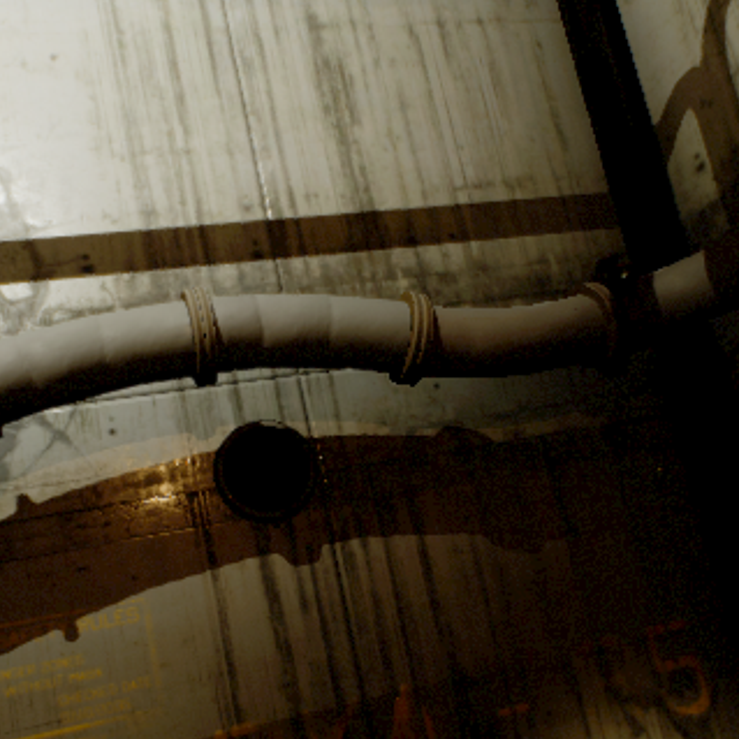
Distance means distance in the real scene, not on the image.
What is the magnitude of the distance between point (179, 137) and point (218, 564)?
3.66 metres

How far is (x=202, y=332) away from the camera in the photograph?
473 cm

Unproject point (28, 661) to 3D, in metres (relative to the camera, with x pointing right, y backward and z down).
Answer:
(-2.45, -4.89, 2.10)

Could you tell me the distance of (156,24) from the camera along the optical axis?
690cm

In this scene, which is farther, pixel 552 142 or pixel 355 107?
pixel 552 142

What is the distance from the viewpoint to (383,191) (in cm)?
699

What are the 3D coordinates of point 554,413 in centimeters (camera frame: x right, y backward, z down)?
(161, -673, 44)

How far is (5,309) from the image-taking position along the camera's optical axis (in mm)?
5697

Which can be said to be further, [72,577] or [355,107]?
[355,107]

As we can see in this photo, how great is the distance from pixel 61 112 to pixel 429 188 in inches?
128

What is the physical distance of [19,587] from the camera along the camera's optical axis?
16.5 ft

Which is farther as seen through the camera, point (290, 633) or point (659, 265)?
point (659, 265)

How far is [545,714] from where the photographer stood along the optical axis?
5.80m

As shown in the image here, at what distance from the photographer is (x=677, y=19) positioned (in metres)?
7.05

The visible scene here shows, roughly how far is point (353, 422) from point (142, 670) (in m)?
2.56

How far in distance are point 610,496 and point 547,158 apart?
10.8 ft

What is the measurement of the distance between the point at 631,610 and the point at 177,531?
3.89 metres

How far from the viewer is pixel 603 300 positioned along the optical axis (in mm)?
5651

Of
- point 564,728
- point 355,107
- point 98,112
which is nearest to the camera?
point 564,728

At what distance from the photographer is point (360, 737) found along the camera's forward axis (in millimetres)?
5344

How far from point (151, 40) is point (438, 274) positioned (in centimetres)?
324

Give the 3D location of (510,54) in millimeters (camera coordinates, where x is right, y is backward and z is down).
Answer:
(1328, -7892, -2979)

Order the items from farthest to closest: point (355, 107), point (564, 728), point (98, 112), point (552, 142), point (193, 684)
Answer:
point (552, 142) > point (355, 107) > point (98, 112) > point (564, 728) > point (193, 684)
